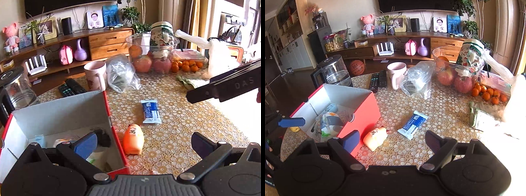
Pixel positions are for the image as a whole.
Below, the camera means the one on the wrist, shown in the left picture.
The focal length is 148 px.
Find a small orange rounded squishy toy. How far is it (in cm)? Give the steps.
Location: (133, 140)
Endpoints: (122, 139), (144, 139)
Apparent size = 144 − 122 = 22 px
Actual size ≈ 4.9 cm
Distance from the camera = focal length × actual size ÷ apparent size = 148 × 4.9 ÷ 22 = 33.0 cm
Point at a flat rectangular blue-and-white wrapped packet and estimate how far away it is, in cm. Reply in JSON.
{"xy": [150, 111], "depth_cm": 43.2}
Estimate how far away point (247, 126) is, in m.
0.392
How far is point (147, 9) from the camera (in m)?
1.645
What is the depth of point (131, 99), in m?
0.505
